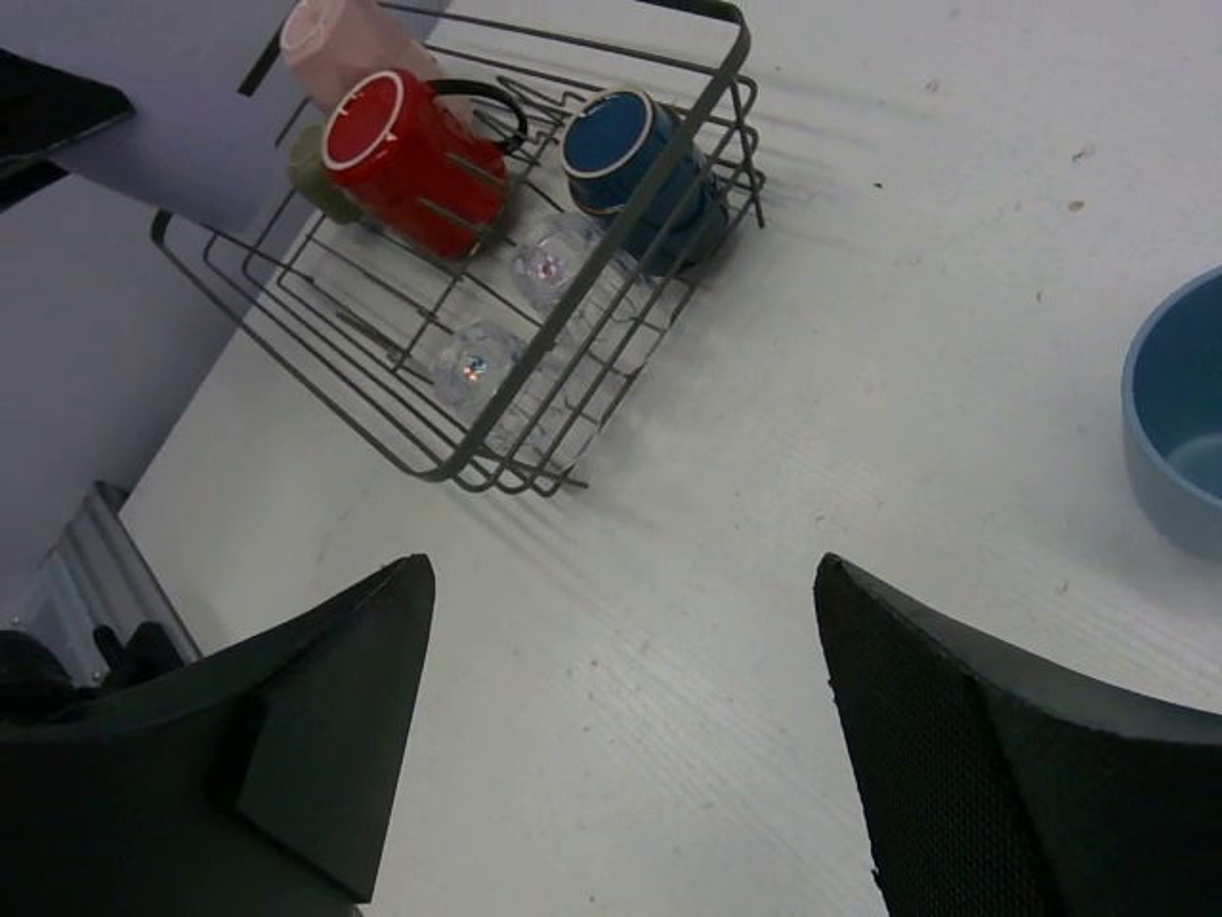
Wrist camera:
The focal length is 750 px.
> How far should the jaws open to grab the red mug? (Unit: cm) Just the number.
11
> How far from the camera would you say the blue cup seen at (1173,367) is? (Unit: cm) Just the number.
24
